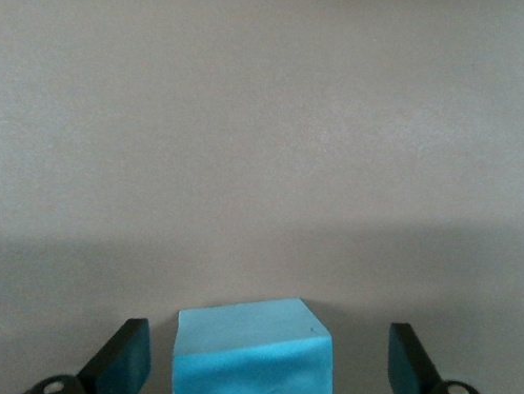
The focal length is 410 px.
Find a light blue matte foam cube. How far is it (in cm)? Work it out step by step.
Pixel: (252, 362)
Edge pixels: (173, 368), (331, 368)
Size in pixels = 331 − 173 = 158 px
True size ≈ 6.0 cm
Depth = focal length × true size ÷ size in pixels = 410 × 6.0 ÷ 158 = 15.6 cm
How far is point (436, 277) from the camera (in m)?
0.231
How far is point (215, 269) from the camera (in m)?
0.205
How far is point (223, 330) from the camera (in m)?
0.171
